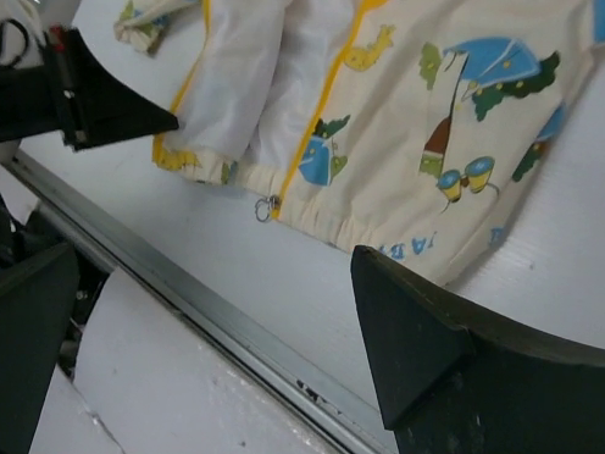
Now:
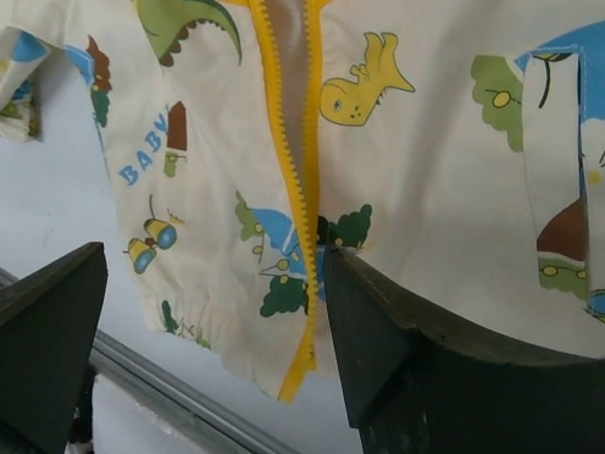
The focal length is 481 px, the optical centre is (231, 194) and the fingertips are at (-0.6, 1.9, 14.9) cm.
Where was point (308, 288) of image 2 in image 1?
[296, 159]
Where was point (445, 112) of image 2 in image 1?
[404, 69]
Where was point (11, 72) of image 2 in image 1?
[169, 0]
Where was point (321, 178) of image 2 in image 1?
[329, 97]
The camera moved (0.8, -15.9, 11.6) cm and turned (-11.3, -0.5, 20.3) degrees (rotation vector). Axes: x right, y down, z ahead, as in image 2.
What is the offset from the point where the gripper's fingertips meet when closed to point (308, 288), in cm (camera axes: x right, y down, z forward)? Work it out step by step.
Match in image 1: (296, 159)
Lens distortion: small
With the camera's turn undone = (296, 159) rotated by (11.3, 0.5, -20.3) degrees = (269, 41)
Shift in y = 41 - 288 = -247 px
Pixels from centre = 41 - 194 = -153 px
Depth = (focal length · move down - pixels from centre · move ahead) / shift = (481 · (-15.9) - (-153) · 11.6) / (-247) = (-7647.9 - (-1774.8)) / (-247) = -5873.1 / (-247) = 23.8 cm
Right of the camera = (x - centre x) · depth / focal length = (308 - 231) · 23.8 / 481 = 3.8 cm
Down from the camera = (y - centre y) · depth / focal length = (288 - 194) · 23.8 / 481 = 4.7 cm
From the fingertips = (right, down, depth) - fingertips = (3.8, 4.7, 23.8) - (-0.6, 1.9, 14.9) = (4.4, 2.8, 8.9) cm
Between the fingers? no
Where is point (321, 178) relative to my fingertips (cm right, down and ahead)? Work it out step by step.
Match in image 1: (329, 97)
Lens distortion: small
With the camera's turn undone = (329, 97) rotated by (11.3, 0.5, -20.3) degrees = (280, -37)
Shift in y = -37 - 178 = -215 px
Pixels from centre = -37 - 194 = -231 px
Depth = (focal length · move down - pixels from centre · move ahead) / shift = (481 · (-15.9) - (-231) · 11.6) / (-215) = (-7647.9 - (-2679.6)) / (-215) = -4968.3 / (-215) = 23.1 cm
Right of the camera = (x - centre x) · depth / focal length = (321 - 231) · 23.1 / 481 = 4.3 cm
Down from the camera = (y - centre y) · depth / focal length = (178 - 194) · 23.1 / 481 = -0.8 cm
From the fingertips = (right, down, depth) - fingertips = (4.3, -0.8, 23.1) - (-0.6, 1.9, 14.9) = (4.9, -2.7, 8.2) cm
Between the fingers? no
